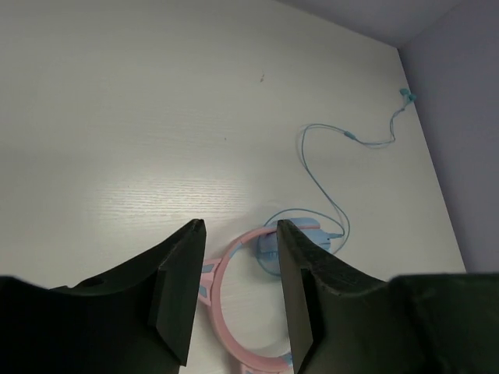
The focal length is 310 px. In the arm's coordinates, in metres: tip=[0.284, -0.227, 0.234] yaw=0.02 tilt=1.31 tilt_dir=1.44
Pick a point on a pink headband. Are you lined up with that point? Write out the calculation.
Pink headband: pixel (262, 361)
Where the gripper would land if lowered straight down: (145, 272)
Gap right in the picture ≈ 0.135 m
Gap up in the picture ≈ -0.094 m
Picture right, in the arm's axes = (cos(yaw), sin(yaw)) = (cos(0.02), sin(0.02)) = (1.000, 0.020)
Picture up, in the arm's axes = (-sin(yaw), cos(yaw)) = (-0.020, 1.000)
Move = gap right × picture right + gap up × picture up = 0.135 × (1.000, 0.020) + (-0.094) × (-0.020, 1.000) = (0.137, -0.091) m
Target = tip + move = (0.284, -0.227) + (0.137, -0.091) = (0.421, -0.318) m
Length of the move = √(0.137² + (-0.091)²) = 0.164 m
Lined up (within 0.02 m)? 0.164 ≥ 0.02, so no
